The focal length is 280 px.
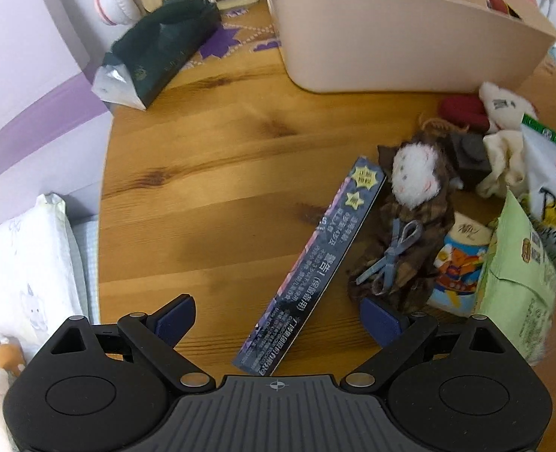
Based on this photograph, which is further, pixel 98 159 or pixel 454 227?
pixel 98 159

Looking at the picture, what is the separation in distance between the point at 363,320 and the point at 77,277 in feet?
2.110

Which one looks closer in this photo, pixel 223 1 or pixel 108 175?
pixel 108 175

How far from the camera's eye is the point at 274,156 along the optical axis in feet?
0.700

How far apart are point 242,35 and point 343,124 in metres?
0.179

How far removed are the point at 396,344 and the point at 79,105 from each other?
0.500m

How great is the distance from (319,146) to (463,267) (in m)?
0.139

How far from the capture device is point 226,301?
7.19 inches

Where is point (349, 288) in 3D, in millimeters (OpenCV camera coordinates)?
(43, 38, 163)

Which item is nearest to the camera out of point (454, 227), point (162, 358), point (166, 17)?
point (162, 358)

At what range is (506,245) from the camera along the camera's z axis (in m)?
0.113

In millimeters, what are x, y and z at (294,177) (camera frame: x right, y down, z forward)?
(12, -36, 206)

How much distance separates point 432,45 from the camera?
6.12 inches

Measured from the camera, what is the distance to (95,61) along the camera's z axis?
1.080 feet

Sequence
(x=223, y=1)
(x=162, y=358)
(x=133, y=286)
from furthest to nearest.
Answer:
(x=223, y=1), (x=133, y=286), (x=162, y=358)

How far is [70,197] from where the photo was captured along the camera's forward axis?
53.8 cm

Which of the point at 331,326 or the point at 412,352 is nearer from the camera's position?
the point at 412,352

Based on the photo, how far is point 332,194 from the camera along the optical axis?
0.199m

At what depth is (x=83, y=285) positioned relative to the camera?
1.745 feet

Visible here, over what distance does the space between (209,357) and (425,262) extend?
0.490ft

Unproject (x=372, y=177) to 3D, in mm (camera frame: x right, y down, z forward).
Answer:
(63, -32, 178)

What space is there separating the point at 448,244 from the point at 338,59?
15.4 centimetres

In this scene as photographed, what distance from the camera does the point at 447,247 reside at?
158 millimetres
